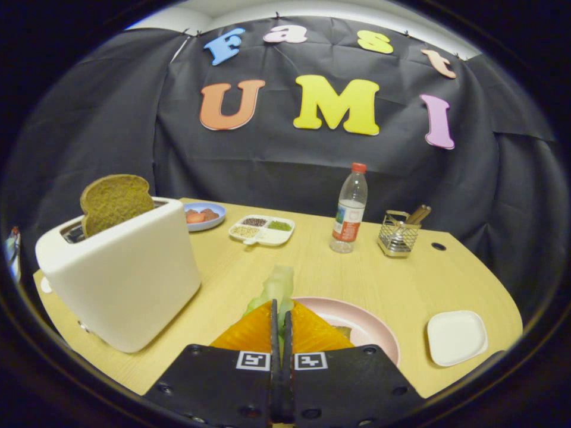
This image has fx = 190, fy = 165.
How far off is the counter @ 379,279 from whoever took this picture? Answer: Roughly 13.1 inches from the viewpoint.
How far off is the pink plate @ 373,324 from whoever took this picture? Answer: Roughly 7.8 inches from the viewpoint.
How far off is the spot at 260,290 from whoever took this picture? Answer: Roughly 11.6 inches from the viewpoint.
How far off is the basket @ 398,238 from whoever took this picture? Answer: Roughly 16.5 inches from the viewpoint.
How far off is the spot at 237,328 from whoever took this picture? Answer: Roughly 3.6 inches from the viewpoint.
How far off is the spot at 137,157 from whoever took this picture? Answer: Roughly 26.5 inches from the viewpoint.
